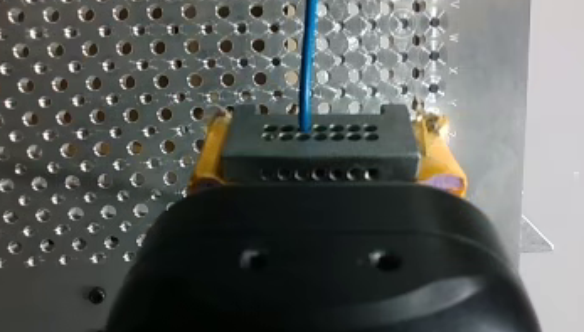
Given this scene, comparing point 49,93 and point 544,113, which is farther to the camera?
point 544,113

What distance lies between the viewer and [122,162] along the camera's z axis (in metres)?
0.320

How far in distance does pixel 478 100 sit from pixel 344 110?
0.088m

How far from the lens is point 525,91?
32.8 centimetres

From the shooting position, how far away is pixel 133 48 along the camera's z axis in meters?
0.309

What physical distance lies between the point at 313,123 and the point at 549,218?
0.307m

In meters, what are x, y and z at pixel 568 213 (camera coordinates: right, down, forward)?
(0.201, 0.034, 0.363)

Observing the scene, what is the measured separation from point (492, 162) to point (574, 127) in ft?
0.234

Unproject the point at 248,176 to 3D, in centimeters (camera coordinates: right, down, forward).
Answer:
(-1.0, 0.2, 11.4)

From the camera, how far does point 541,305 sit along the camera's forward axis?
379mm

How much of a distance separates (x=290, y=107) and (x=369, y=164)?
0.702ft

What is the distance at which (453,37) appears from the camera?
31.9 cm

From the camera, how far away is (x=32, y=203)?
32.0 cm

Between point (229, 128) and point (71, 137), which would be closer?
point (229, 128)

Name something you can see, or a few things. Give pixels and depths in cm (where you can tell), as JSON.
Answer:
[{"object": "blue cable", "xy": [310, 48]}, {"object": "dark grey connector", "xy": [318, 130], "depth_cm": 12.0}]

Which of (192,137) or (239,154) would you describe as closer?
(239,154)

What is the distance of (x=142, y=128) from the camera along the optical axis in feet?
1.040

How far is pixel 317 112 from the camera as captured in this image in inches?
12.70
